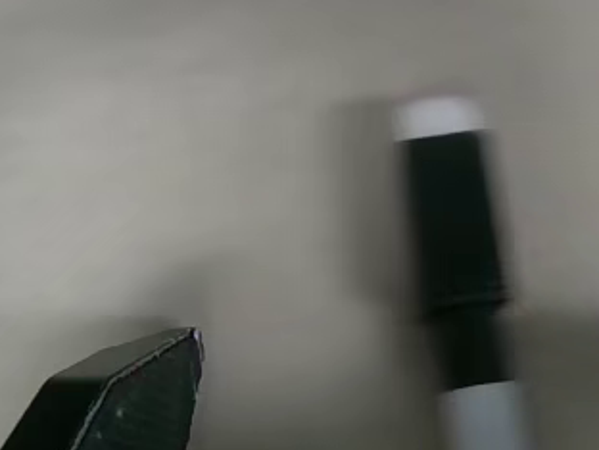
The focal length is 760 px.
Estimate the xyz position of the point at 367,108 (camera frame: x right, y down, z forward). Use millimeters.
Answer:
(10, -17, 112)

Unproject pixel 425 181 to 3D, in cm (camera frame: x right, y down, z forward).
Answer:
(1.6, -0.6, 9.8)

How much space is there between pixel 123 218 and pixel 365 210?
0.034 m

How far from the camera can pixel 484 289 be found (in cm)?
9.2

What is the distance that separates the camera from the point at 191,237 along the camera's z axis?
10.9 centimetres

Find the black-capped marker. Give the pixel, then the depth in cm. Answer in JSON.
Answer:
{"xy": [454, 237], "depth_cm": 9.5}

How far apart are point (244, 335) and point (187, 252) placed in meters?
0.015

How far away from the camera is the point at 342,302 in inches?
4.03

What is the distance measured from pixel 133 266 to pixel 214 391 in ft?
0.070

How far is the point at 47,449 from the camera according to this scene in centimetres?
6.7

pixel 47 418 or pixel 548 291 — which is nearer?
pixel 47 418

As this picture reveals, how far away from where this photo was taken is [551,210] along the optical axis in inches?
4.06

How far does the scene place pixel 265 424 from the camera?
3.87 inches

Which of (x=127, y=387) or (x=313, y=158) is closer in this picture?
(x=127, y=387)

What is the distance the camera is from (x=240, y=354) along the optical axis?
0.102 metres

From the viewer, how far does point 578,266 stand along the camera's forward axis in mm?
100

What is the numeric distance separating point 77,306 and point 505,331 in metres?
0.058
